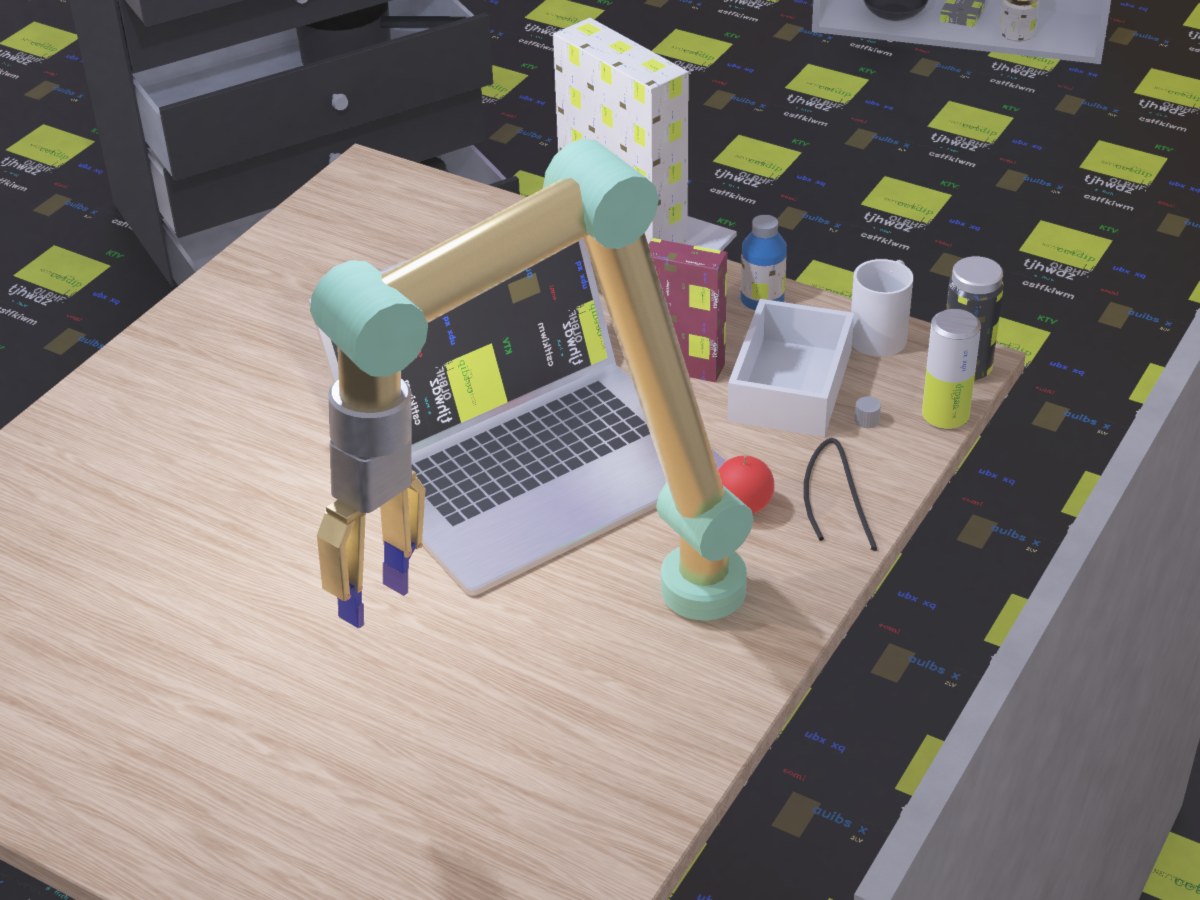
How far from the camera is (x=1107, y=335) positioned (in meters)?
3.411

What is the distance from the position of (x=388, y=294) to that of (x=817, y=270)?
2124mm

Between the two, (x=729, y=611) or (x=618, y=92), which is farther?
(x=618, y=92)

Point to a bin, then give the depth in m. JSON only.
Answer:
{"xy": [790, 367], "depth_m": 2.300}

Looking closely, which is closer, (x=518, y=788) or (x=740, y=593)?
(x=518, y=788)

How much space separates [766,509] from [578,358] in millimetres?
304

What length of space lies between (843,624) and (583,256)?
53.6 centimetres

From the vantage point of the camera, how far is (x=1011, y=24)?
4.128 m

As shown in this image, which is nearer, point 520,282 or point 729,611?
point 729,611

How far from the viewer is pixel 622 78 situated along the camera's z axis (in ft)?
7.121

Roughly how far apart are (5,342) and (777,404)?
1780mm

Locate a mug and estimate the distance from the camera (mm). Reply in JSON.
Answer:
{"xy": [881, 307], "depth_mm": 2270}

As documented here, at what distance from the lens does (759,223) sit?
7.657 feet

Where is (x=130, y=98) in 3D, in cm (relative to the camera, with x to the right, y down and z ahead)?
(-79.3, -59.4, 335.1)

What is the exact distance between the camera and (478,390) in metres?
2.213

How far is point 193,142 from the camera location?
129.13 inches

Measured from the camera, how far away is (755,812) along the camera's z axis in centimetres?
264.6

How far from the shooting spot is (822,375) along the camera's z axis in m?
2.287

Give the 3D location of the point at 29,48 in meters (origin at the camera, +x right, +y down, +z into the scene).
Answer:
(-1.226, -0.862, 4.260)
